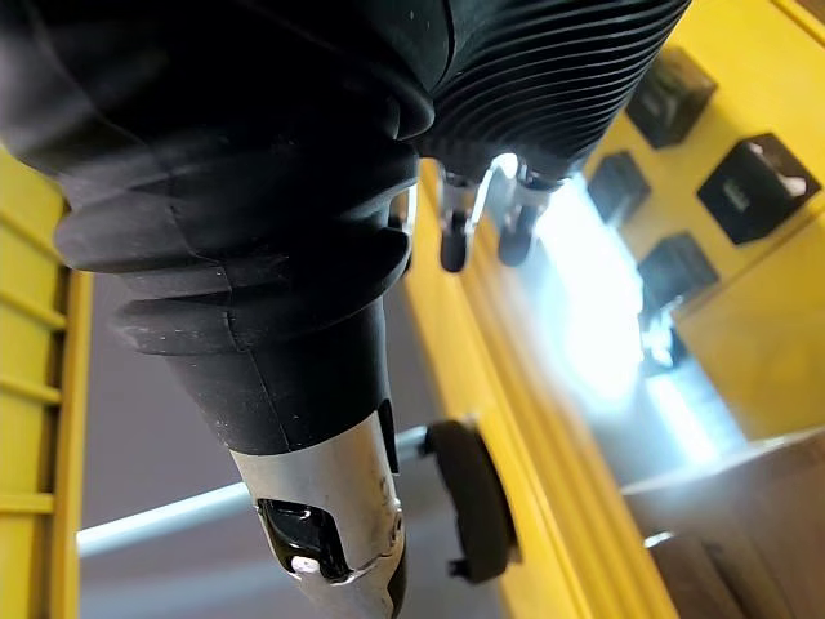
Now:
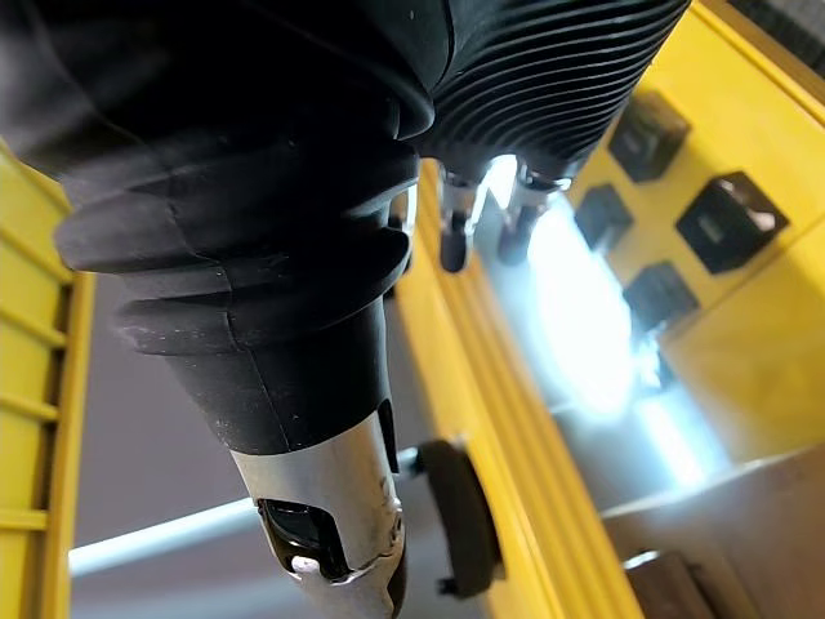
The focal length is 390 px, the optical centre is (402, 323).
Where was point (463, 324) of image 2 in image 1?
[475, 297]
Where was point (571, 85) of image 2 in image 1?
on the gripper
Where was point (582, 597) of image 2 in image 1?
[603, 583]
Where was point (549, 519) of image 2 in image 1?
[569, 502]
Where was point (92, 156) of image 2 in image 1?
on the gripper
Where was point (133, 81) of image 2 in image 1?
on the gripper
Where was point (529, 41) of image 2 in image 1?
on the gripper
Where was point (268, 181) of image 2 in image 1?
on the gripper
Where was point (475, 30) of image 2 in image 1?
on the gripper
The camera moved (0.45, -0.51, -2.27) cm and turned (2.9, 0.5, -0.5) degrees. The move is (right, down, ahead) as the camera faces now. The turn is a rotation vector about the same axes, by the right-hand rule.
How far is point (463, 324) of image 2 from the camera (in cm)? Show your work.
Same point in image 1: (475, 297)
Lens distortion: small
Corrected for the turn = (475, 297) rotated by (-2.9, -0.5, 0.5) degrees = (471, 317)
Shift in x = 471 - 463 = 8 px, too small to triangulate
Estimated depth ~ 37.3 cm
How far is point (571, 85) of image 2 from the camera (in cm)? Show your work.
Same point in image 1: it moves with the camera, so can't triangulate
Estimated depth ~ 9.4 cm
